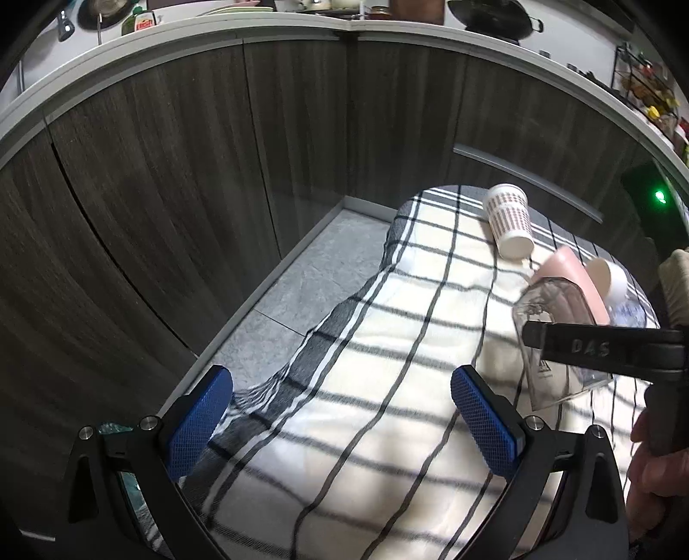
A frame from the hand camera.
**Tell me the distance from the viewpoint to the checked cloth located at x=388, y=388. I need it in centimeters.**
21.1 centimeters

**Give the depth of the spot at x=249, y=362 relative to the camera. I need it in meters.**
0.735 meters

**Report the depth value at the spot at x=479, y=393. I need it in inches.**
3.3 inches

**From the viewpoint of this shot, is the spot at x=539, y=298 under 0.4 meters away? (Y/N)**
Y

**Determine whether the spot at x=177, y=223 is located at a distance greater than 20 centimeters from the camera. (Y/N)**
Y

